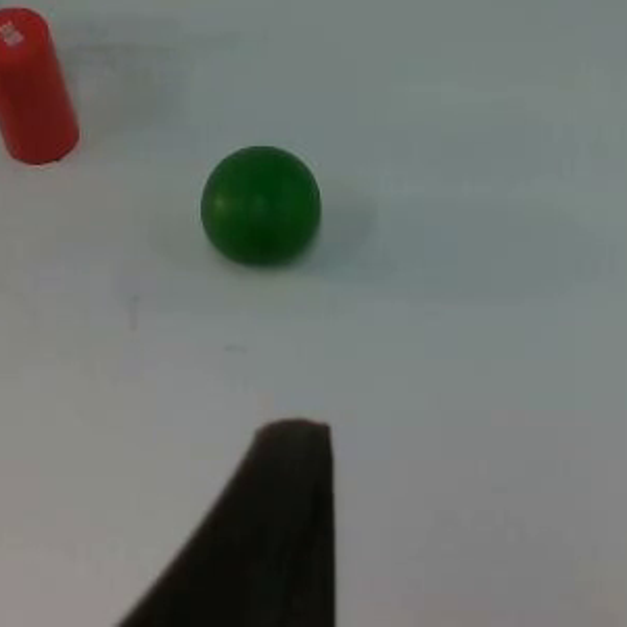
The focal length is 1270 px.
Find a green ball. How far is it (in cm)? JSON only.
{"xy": [262, 197], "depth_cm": 45.0}
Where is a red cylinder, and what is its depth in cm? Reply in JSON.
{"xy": [11, 51], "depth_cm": 46.1}
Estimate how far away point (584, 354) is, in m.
0.448
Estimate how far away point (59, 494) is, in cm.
41.4
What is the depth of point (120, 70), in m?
0.536
